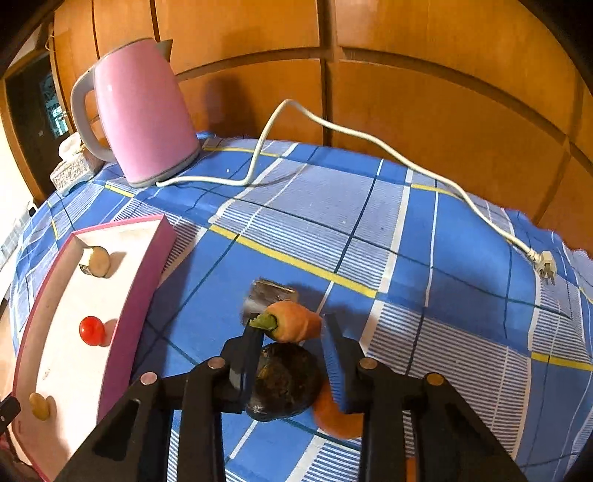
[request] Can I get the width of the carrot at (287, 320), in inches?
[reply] My estimate is 0.9 inches.
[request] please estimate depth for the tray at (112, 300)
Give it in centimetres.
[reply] 16.5 centimetres.
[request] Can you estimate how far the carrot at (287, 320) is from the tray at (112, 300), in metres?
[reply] They're about 0.177 metres apart.
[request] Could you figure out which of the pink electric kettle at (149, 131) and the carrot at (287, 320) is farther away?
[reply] The pink electric kettle is the more distant one.
